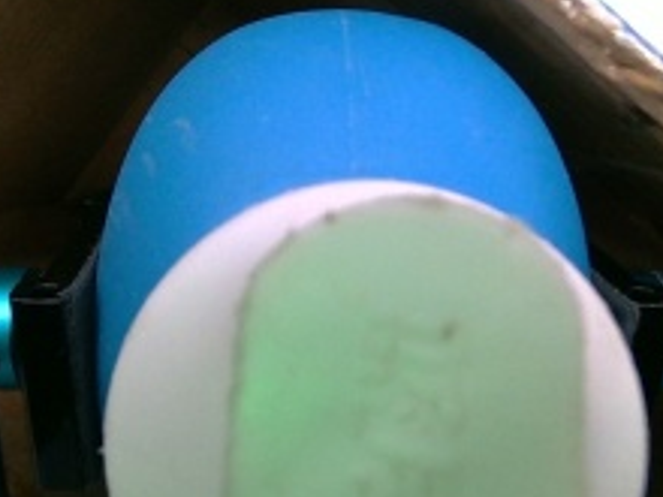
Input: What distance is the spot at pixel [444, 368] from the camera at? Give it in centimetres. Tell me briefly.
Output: Looks like 6.3cm.
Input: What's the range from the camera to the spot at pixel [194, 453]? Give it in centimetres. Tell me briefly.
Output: It's about 6.2cm away.
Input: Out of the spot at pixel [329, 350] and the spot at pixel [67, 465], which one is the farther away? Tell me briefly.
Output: Probably the spot at pixel [67, 465].
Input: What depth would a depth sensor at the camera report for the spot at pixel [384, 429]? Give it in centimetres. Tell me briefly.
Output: Looks like 6.2cm.
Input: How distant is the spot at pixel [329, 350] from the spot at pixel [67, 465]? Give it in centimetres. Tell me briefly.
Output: I'd say 4.5cm.
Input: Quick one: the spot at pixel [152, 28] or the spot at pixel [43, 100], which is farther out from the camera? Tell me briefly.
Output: The spot at pixel [152, 28] is the more distant one.
